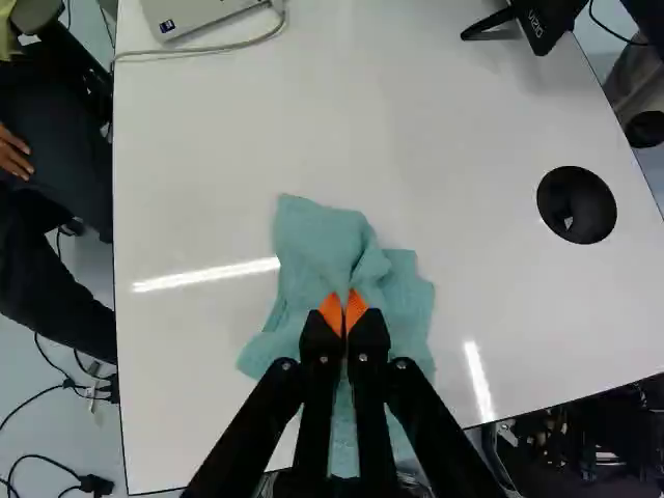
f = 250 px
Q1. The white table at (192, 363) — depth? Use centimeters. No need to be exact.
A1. Approximately 24 cm.

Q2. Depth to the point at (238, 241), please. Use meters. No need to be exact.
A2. It's 0.26 m away.

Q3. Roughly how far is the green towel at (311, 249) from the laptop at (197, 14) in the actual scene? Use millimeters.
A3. Just about 349 mm.

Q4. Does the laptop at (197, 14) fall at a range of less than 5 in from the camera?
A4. No.

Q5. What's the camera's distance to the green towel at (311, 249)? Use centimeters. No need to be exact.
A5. Looks like 22 cm.

